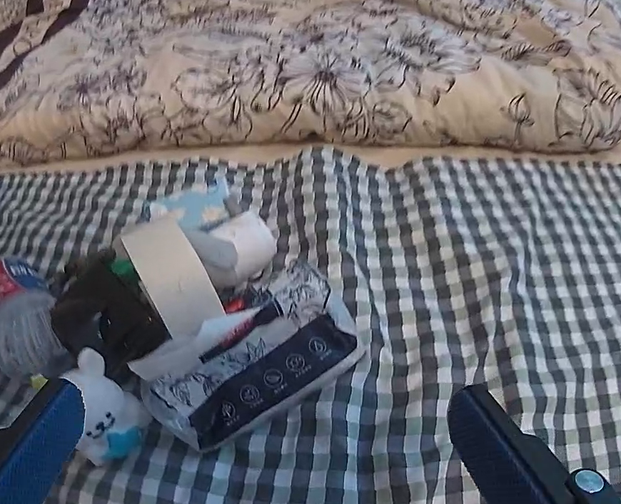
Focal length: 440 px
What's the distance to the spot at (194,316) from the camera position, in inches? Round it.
8 inches, roughly.
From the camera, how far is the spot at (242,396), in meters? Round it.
Around 0.23 meters.
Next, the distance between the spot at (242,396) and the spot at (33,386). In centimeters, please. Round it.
About 16 centimeters.
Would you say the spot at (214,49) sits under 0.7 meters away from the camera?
Yes.
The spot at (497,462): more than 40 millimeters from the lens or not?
Yes.
